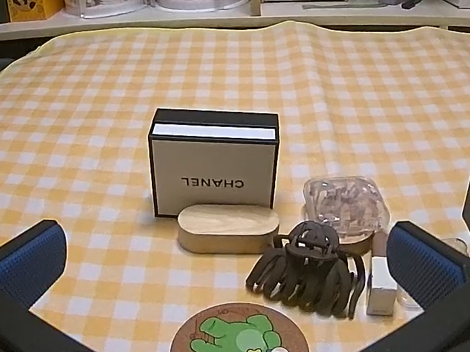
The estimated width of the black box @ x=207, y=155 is 11.4 cm.
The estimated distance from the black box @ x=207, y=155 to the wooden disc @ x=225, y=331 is 15.8 cm.
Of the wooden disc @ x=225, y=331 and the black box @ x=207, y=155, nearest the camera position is the wooden disc.
